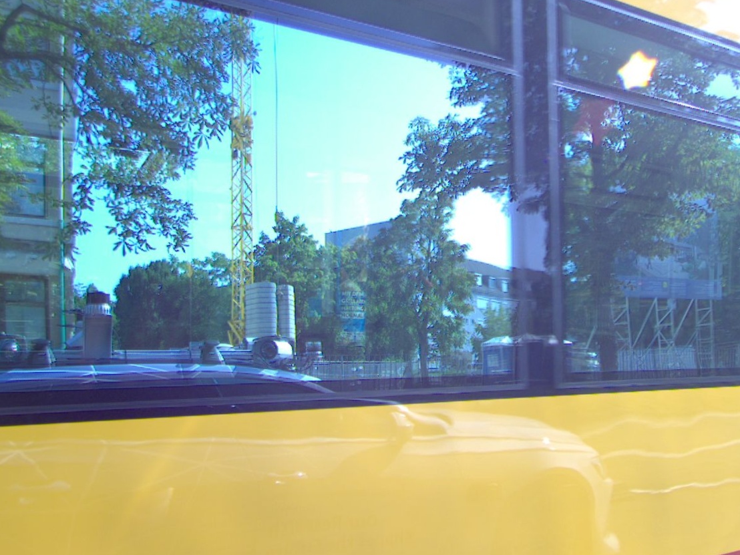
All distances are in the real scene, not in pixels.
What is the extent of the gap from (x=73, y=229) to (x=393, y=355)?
8.60 feet

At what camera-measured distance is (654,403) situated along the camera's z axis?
7.70 ft

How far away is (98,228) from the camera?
151 inches

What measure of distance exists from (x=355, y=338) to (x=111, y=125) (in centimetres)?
241

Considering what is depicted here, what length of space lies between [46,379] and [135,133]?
146 centimetres

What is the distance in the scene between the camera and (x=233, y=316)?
161 cm

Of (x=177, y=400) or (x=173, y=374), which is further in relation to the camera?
(x=173, y=374)

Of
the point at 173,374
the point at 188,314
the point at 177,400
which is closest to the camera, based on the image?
the point at 188,314

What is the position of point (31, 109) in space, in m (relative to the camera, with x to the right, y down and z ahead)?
(-1.85, -0.88, 3.62)

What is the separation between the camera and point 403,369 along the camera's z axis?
1.96 m

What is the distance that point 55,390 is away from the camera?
3.60 metres

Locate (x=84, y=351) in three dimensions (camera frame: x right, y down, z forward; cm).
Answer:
(-166, 42, 379)

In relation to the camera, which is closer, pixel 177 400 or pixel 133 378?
pixel 177 400

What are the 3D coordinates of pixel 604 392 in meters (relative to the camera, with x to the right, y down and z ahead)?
(0.78, 0.37, 2.19)

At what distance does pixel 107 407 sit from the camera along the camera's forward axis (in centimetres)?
379

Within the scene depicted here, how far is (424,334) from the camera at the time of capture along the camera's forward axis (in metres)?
1.99

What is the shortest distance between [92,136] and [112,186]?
0.36 meters

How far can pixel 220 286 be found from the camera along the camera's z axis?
5.40ft

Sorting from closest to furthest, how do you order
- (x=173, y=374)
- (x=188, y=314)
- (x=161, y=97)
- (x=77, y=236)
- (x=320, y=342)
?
(x=161, y=97) < (x=188, y=314) < (x=320, y=342) < (x=77, y=236) < (x=173, y=374)

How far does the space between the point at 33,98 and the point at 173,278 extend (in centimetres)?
241

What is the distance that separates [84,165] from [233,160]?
8.47ft

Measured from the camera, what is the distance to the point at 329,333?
240 cm

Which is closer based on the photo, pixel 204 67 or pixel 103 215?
pixel 204 67
